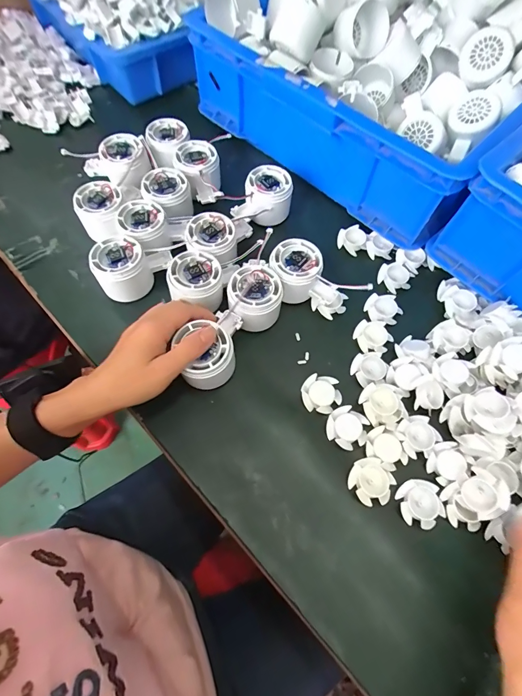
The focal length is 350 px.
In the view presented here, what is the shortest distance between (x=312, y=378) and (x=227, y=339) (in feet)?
0.334

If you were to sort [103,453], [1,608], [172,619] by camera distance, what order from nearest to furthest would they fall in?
1. [1,608]
2. [172,619]
3. [103,453]

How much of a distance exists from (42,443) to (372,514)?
0.299m

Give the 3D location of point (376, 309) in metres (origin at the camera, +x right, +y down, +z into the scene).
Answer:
(0.135, -0.045, 0.408)

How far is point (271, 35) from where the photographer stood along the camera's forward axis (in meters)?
0.444

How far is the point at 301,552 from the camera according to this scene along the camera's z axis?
0.303 metres

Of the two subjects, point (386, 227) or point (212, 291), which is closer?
point (212, 291)

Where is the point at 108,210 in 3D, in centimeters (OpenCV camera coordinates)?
(-17.5, -15.8, 39.8)

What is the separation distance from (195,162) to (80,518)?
19.43 inches

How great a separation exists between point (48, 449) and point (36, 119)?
1.647 ft

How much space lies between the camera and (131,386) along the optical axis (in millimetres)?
297

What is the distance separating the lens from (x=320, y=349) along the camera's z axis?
0.393 meters

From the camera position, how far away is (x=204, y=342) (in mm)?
318

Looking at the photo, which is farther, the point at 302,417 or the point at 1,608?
the point at 302,417

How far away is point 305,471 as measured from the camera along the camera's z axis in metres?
0.336

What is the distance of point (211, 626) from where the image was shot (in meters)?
0.474

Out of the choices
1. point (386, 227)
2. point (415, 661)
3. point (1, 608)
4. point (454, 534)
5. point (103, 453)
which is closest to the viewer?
point (1, 608)

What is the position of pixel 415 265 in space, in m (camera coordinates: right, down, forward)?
(0.196, -0.104, 0.439)

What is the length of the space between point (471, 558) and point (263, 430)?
21.4 cm

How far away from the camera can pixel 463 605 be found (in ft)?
0.958

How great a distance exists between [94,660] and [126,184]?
1.485 ft

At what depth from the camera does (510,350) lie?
341 mm

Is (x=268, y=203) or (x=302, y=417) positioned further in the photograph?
(x=268, y=203)
